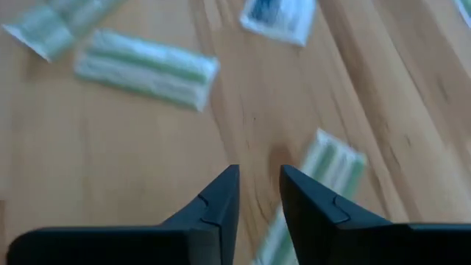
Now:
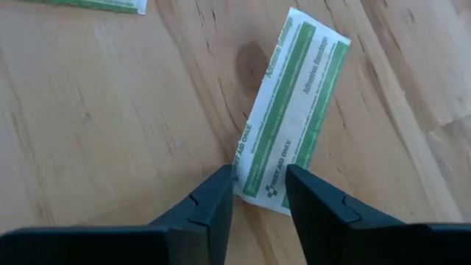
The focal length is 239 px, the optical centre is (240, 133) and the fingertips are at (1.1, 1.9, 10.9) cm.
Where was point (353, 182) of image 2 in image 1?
out of view
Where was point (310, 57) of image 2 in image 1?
[332, 168]
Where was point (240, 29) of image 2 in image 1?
[273, 131]
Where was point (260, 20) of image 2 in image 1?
[291, 130]
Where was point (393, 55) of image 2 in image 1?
[394, 169]
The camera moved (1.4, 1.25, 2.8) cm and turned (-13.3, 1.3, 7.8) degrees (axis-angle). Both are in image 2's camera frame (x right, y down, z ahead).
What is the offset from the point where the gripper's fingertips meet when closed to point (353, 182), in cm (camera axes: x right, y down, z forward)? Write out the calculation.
Same point in image 1: out of view, so can't triangulate
Depth ≈ 10.2 cm
Right of the camera = (x - centre x) · depth / focal length = (353 - 240) · 10.2 / 239 = 4.8 cm
Down from the camera = (y - centre y) · depth / focal length = (182 - 133) · 10.2 / 239 = 2.1 cm
Offset = (right, down, depth) - fingertips = (4.8, 2.1, 10.2) - (1.1, 1.9, 10.9) = (3.7, 0.2, -0.7) cm
Between the fingers? maybe
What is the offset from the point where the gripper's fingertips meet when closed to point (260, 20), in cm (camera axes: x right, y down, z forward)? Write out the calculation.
Same point in image 1: (291, 130)
Lens distortion: small
Without the rotation = (291, 130) rotated by (13.3, -1.3, -7.8) degrees = (282, 67)
Disparity in y = 67 - 20 = 47 px
Pixels from centre = 67 - 133 = -66 px
Depth = (focal length · move down - pixels from centre · move ahead) / disparity = (239 · 1.25 - (-66) · 2.8) / 47 = (298.75 - (-184.8)) / 47 = 483.55 / 47 = 10.3 cm
Right of the camera = (x - centre x) · depth / focal length = (260 - 240) · 10.3 / 239 = 0.9 cm
Down from the camera = (y - centre y) · depth / focal length = (20 - 133) · 10.3 / 239 = -4.9 cm
Offset = (right, down, depth) - fingertips = (0.9, -4.9, 10.3) - (1.1, 1.9, 10.9) = (-0.2, -6.8, -0.6) cm
Between the fingers? no
